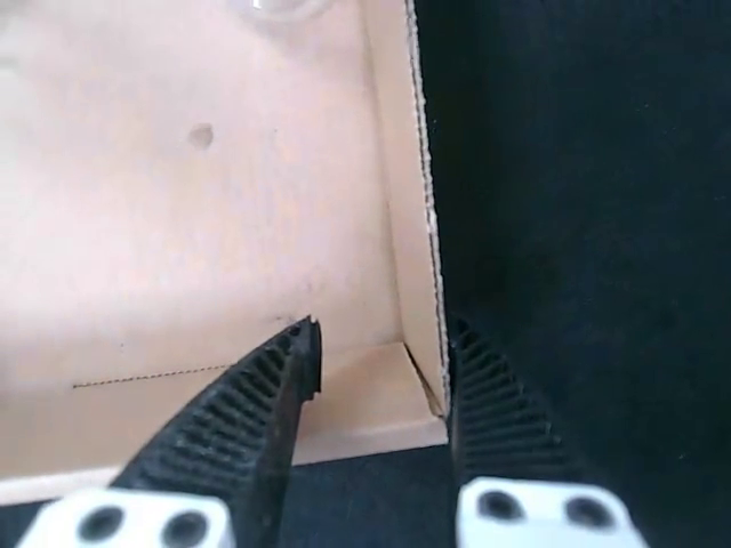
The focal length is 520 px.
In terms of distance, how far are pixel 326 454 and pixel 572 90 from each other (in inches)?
4.81

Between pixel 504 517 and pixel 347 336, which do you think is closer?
pixel 504 517

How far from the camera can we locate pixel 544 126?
153 mm

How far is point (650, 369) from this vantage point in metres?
0.163

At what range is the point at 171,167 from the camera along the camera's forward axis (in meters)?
0.161

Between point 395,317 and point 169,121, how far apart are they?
0.093 meters

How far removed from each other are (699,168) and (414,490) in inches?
5.20

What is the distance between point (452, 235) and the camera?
158 millimetres

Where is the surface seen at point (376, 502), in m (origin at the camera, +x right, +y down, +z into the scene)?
(0.006, 0.076, 0.167)

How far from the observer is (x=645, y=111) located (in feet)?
0.502

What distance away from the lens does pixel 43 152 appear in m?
0.158

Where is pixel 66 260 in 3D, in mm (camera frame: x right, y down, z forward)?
(-91, -2, 162)

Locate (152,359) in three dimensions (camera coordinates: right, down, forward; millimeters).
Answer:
(-66, 30, 166)

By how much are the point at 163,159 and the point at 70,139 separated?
1.11 inches

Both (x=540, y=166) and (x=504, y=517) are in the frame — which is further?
(x=540, y=166)

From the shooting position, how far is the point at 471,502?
77 millimetres

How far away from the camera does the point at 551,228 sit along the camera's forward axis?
0.513 feet

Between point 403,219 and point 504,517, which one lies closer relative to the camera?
point 504,517

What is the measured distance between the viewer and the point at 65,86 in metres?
0.156

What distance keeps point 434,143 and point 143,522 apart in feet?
0.398

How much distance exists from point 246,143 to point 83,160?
0.050m
